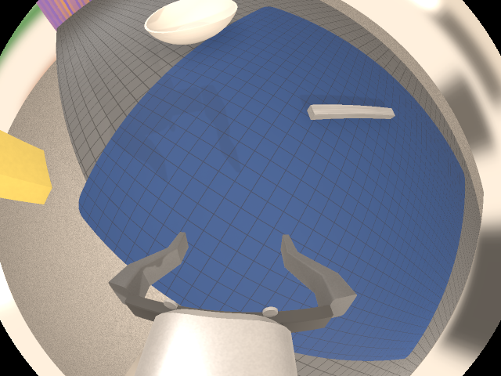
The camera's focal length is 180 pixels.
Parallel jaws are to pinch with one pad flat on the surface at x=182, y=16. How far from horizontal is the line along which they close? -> roughly 39 deg
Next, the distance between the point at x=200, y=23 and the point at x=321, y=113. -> roughly 23.1 cm
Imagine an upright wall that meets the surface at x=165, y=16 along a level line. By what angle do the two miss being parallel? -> roughly 27 deg
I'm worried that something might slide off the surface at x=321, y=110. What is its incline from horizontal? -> roughly 2 deg
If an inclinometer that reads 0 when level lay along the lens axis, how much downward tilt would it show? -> roughly 80 deg
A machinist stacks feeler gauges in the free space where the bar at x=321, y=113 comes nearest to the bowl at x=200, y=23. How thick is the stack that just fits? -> roughly 14.2 cm
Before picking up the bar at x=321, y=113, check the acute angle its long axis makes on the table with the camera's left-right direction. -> roughly 12 deg
